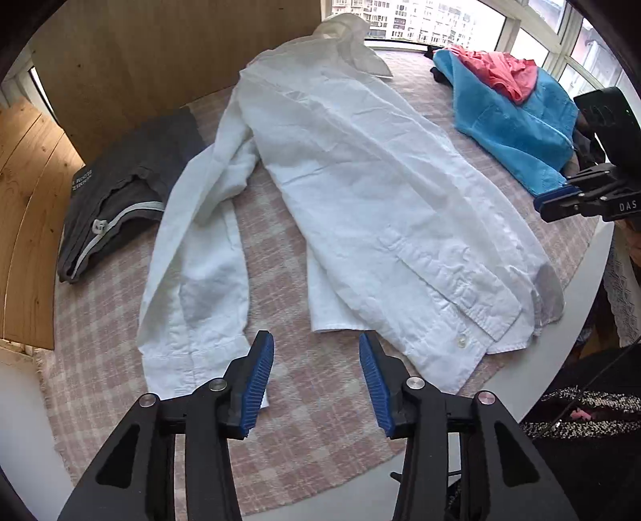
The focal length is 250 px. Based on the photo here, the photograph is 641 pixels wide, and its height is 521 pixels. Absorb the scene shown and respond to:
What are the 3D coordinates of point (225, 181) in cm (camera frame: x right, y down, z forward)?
(-8.6, -8.3, 20.9)

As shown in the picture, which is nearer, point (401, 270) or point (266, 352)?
point (266, 352)

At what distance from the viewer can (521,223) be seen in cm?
20.0

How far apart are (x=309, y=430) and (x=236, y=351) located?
7.7 centimetres

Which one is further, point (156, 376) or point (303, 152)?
point (303, 152)

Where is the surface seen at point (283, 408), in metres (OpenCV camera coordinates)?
(-0.024, 0.097, 0.154)

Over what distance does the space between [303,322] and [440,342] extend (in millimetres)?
108

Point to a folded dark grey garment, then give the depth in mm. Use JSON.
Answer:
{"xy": [123, 192], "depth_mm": 196}

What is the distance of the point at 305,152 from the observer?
22.4 centimetres

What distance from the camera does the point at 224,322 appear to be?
0.17 metres

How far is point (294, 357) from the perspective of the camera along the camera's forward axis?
0.17 metres

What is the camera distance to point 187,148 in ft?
0.72

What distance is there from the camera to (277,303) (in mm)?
183

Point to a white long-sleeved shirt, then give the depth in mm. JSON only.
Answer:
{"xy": [360, 168], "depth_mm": 217}

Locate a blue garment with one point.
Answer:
(512,124)

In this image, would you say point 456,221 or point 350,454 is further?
point 456,221

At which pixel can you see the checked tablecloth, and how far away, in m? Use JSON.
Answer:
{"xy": [312, 400], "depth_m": 0.157}

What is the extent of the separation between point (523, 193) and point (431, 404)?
334 mm

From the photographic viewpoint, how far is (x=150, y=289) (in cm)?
16.4

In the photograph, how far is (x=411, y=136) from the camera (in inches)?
8.86

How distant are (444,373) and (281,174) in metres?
0.23
